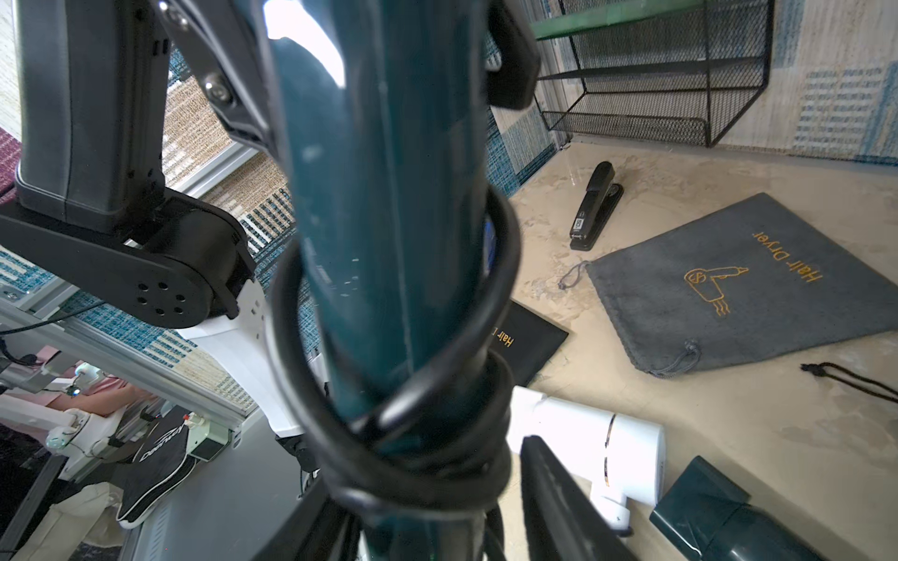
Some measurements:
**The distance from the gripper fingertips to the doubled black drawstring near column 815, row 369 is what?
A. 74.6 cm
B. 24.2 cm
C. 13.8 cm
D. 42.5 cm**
D

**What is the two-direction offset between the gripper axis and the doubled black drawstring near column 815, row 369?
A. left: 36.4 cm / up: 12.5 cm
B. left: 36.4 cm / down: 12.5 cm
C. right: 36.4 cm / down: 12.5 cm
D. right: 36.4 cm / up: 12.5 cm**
C

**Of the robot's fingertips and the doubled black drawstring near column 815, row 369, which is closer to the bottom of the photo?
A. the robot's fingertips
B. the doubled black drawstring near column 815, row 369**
A

